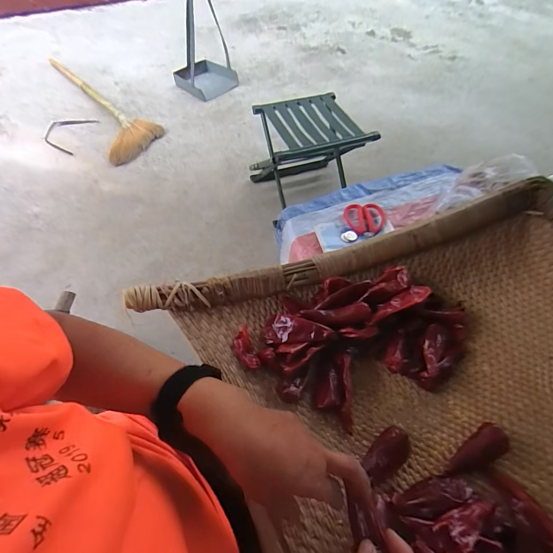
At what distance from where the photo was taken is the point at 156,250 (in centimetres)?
123.7

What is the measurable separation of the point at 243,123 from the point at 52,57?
1.205m

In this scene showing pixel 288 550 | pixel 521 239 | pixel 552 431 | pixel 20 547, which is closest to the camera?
pixel 20 547

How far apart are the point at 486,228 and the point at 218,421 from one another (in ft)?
1.699

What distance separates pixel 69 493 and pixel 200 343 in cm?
26.8

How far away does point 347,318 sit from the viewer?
0.473 m

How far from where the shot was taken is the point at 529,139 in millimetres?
1588

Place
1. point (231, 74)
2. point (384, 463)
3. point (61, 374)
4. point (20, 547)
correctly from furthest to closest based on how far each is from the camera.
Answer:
point (231, 74)
point (384, 463)
point (61, 374)
point (20, 547)

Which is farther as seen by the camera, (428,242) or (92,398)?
(428,242)

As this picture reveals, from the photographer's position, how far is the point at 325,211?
27.58 inches

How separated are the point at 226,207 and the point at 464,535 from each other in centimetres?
126.4

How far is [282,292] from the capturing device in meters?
0.511

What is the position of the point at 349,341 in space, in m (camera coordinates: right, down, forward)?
(0.108, 0.096, 0.497)

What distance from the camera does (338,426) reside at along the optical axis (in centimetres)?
44.3

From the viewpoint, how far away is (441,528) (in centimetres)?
35.0

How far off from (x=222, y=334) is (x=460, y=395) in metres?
0.353

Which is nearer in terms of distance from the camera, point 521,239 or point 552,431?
point 552,431

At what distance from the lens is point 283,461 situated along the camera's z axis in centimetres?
27.6

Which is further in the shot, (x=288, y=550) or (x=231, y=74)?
(x=231, y=74)

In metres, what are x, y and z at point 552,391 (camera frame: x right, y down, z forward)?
(0.397, 0.166, 0.482)

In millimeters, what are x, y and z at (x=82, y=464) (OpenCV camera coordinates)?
(-118, 114, 202)

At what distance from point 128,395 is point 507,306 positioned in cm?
57.5

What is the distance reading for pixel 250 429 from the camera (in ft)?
0.908
